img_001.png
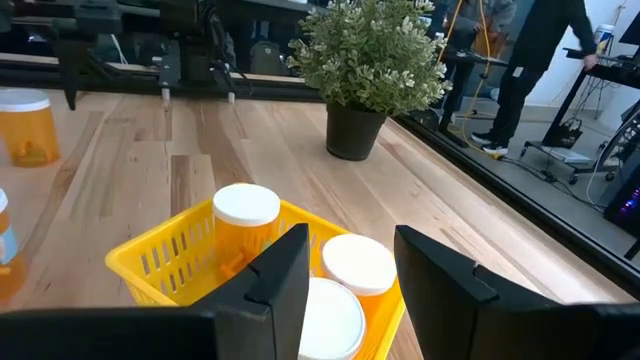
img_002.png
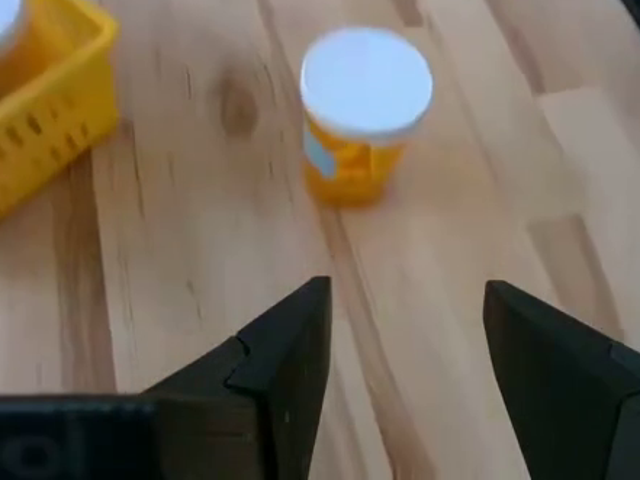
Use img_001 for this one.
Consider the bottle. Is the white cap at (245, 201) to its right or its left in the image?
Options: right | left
right
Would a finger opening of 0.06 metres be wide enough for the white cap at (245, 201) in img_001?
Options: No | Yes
Yes
